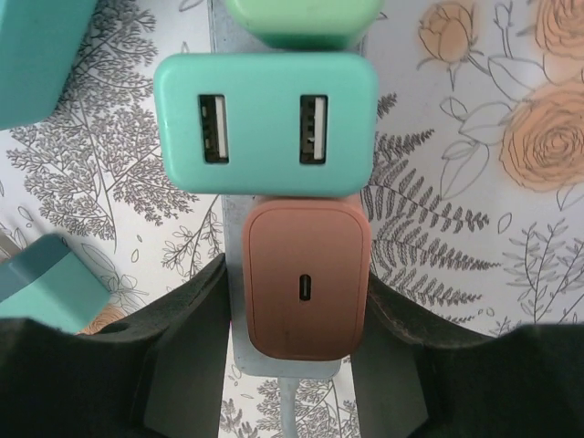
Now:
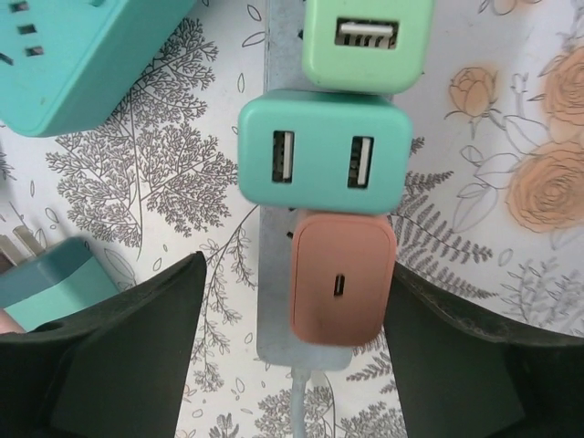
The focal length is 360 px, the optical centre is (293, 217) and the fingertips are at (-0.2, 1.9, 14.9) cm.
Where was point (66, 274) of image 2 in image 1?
[40, 272]
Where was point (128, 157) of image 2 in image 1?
[85, 147]
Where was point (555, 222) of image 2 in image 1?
[560, 178]
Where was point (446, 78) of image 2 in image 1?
[414, 20]
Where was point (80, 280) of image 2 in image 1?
[58, 277]
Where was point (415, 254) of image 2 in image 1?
[401, 226]
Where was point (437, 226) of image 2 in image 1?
[422, 194]
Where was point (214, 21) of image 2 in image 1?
out of view
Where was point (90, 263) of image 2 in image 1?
[68, 259]
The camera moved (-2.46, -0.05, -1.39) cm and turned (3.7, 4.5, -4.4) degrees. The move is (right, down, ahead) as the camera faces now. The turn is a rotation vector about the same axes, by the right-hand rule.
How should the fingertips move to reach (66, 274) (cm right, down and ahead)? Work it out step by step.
In image 1: (40, 272)
Lens distortion: small
Corrected for the turn = (40, 272) rotated by (-3.7, -4.5, 4.4) degrees = (-13, 278)
Shift in x = -13 - 66 = -79 px
Pixels from centre = -13 - 293 = -306 px
Depth = (focal length * move right - pixels from centre * move ahead) / shift = (360 * (-2.46) - (-306) * (-1.39)) / (-79) = (-885.6 - 425.34) / (-79) = -1310.94 / (-79) = 16.6 cm
Right of the camera = (x - centre x) * depth / focal length = (66 - 293) * 16.6 / 360 = -10.5 cm
Down from the camera = (y - centre y) * depth / focal length = (274 - 217) * 16.6 / 360 = 2.6 cm
From the fingertips = (right, down, depth) - fingertips = (-10.5, 2.6, 16.6) - (-0.2, 1.9, 14.9) = (-10.3, 0.7, 1.7) cm
Is that point where the fingertips would close? no
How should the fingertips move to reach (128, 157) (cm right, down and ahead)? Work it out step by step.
In image 1: (85, 147)
Lens distortion: small
Corrected for the turn = (85, 147) rotated by (-3.7, -4.5, 4.4) degrees = (54, 151)
Shift in x = 54 - 128 = -74 px
Pixels from centre = 54 - 293 = -239 px
Depth = (focal length * move right - pixels from centre * move ahead) / shift = (360 * (-2.46) - (-239) * (-1.39)) / (-74) = (-885.6 - 332.21) / (-74) = -1217.81 / (-74) = 16.5 cm
Right of the camera = (x - centre x) * depth / focal length = (128 - 293) * 16.5 / 360 = -7.6 cm
Down from the camera = (y - centre y) * depth / focal length = (157 - 217) * 16.5 / 360 = -2.8 cm
From the fingertips = (right, down, depth) - fingertips = (-7.6, -2.8, 16.5) - (-0.2, 1.9, 14.9) = (-7.4, -4.7, 1.6) cm
Is that point where the fingertips would close? no
